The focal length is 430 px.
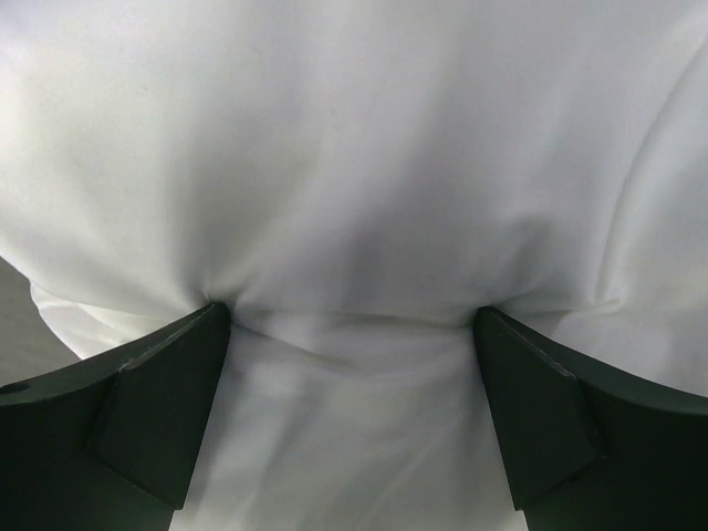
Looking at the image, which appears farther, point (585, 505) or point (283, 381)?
point (283, 381)

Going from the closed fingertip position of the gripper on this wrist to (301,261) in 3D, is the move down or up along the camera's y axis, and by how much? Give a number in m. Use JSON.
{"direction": "up", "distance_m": 0.019}

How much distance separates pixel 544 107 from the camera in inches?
5.24

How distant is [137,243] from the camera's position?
13.9 centimetres

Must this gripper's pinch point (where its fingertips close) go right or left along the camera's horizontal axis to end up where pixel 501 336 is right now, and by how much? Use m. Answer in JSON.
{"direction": "right", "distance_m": 0.045}

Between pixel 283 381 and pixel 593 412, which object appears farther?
pixel 283 381

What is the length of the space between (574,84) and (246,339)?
0.435ft

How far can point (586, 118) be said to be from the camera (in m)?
0.136

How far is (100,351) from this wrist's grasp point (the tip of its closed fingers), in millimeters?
87

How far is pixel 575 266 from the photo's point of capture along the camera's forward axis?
0.135 m

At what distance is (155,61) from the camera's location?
0.431 ft

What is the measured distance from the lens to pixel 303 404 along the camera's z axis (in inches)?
5.57

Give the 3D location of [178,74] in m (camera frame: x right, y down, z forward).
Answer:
(-0.054, -0.058, 0.132)

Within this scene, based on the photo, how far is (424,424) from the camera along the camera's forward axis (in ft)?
0.464

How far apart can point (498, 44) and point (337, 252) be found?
3.12 inches

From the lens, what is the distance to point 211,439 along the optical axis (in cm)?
14.2

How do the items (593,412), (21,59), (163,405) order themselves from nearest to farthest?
(593,412), (163,405), (21,59)

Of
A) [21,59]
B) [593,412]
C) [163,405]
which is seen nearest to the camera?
[593,412]

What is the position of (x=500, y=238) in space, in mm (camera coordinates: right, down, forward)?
(44, -8, 132)

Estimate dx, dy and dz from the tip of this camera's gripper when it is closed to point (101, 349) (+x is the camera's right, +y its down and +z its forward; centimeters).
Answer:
(-8.6, 1.1, 0.0)

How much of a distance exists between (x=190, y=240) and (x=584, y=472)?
122 mm

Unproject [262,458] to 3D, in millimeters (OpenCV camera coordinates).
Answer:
(-31, 64, 143)

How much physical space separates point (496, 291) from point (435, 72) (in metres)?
0.070

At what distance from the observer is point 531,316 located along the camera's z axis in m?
0.139

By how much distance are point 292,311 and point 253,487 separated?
6.1cm

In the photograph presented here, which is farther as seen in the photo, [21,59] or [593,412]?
[21,59]

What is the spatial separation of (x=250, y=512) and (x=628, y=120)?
0.178m
